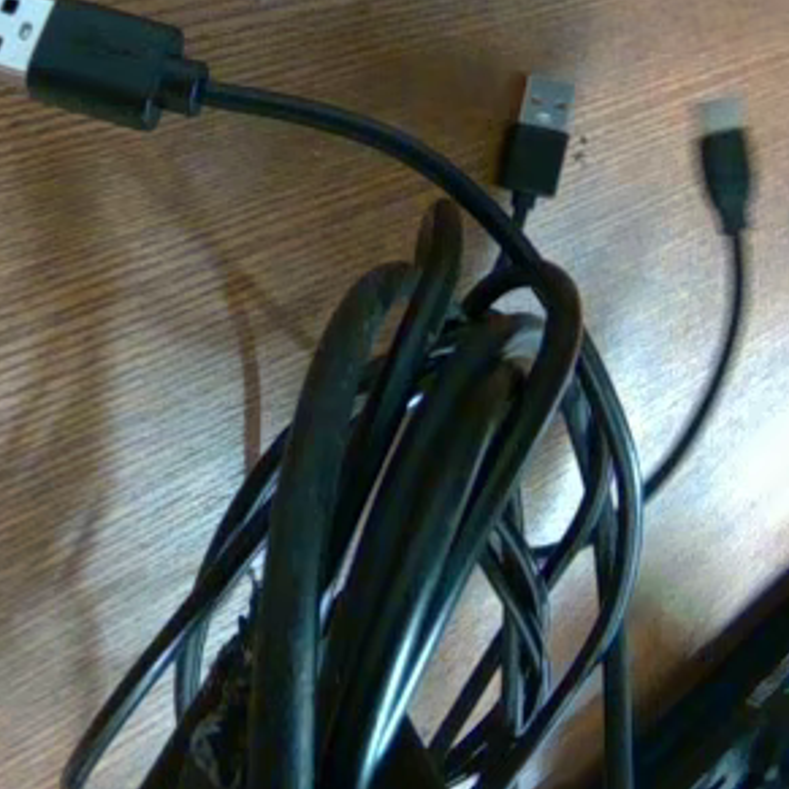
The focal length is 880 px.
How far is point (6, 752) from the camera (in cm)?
18.4
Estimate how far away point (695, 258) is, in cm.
28.9
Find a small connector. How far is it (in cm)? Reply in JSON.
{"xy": [93, 58], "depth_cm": 11.8}
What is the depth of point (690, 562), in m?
0.343
